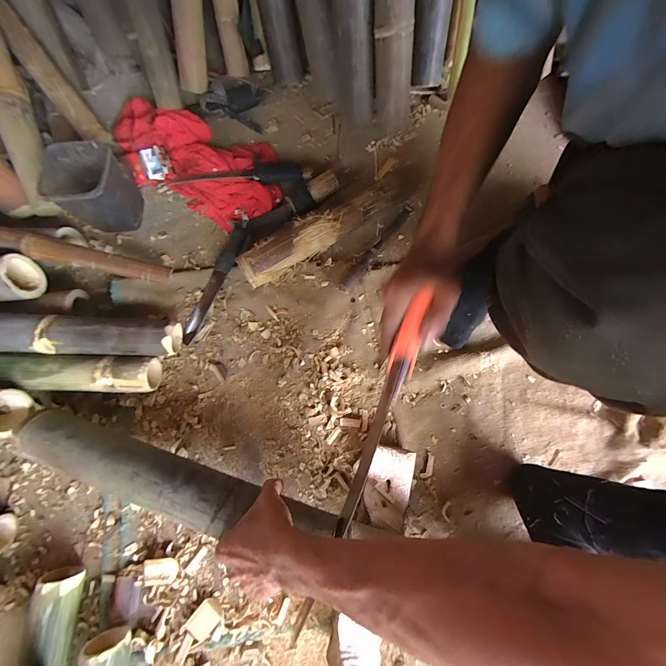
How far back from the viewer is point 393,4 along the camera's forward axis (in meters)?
0.493

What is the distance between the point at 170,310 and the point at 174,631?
0.514m

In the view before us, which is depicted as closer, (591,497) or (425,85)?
(591,497)

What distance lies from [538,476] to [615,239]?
1.402 feet

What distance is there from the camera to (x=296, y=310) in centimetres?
56.1

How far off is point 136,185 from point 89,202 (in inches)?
6.31

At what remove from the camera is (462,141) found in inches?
12.58

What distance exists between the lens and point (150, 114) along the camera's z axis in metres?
0.582

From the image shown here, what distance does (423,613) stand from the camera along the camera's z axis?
0.201m

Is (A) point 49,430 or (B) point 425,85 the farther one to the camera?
(B) point 425,85

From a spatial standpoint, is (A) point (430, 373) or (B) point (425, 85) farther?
(B) point (425, 85)

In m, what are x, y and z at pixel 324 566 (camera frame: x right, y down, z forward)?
(-0.008, 0.213, 0.263)

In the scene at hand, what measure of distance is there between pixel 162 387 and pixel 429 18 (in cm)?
88.0

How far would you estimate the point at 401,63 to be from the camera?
0.556 metres

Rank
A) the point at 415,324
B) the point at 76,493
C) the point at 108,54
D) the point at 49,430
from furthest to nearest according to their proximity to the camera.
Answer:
the point at 108,54 → the point at 76,493 → the point at 49,430 → the point at 415,324

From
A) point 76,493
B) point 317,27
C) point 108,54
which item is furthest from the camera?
point 108,54

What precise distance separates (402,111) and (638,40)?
553 millimetres

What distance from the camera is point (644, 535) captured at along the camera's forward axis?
11.54 inches

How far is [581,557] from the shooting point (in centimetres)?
18.8

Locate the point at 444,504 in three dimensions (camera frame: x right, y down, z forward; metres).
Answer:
(0.185, 0.284, 0.478)

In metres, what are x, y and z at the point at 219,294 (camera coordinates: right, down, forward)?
(-0.220, -0.074, 0.557)

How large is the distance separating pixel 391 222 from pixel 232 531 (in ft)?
1.968

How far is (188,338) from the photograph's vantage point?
540mm
